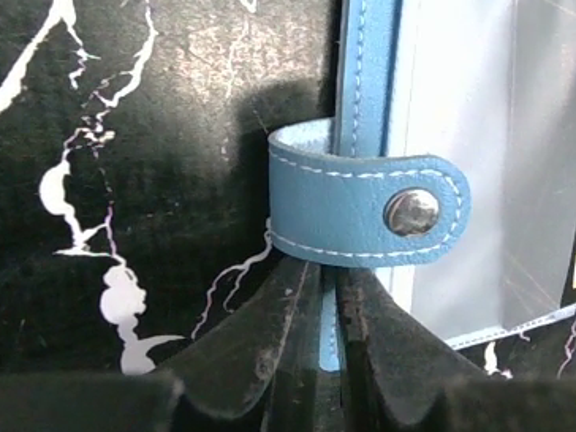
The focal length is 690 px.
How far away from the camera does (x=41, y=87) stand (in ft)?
0.376

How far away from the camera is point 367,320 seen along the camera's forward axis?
0.100 metres

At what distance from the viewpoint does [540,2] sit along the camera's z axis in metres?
0.138

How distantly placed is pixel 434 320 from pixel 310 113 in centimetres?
5.9

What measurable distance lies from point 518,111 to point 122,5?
0.085 m

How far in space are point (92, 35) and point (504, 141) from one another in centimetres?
8.8

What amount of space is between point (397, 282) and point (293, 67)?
0.173 feet

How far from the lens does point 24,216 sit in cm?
12.2

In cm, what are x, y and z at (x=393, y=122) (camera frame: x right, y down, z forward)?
(2.1, -1.9, 13.6)

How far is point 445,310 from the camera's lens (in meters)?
0.161

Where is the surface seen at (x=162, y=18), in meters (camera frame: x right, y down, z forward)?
(-0.021, -0.034, 0.118)

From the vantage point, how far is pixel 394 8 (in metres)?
0.129

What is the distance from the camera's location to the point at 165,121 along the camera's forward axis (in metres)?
0.126

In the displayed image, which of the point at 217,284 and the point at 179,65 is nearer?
the point at 179,65

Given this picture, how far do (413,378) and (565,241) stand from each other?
4.08 inches

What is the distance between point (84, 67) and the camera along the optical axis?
116 millimetres

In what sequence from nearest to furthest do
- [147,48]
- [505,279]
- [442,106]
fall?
1. [147,48]
2. [442,106]
3. [505,279]

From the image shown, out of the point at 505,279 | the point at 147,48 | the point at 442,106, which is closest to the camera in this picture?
the point at 147,48

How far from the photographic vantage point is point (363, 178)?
12.2 cm

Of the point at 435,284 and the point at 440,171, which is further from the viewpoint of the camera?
the point at 435,284

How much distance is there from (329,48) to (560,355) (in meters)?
0.130

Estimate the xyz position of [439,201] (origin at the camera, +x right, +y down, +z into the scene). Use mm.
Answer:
(29, -3, 128)
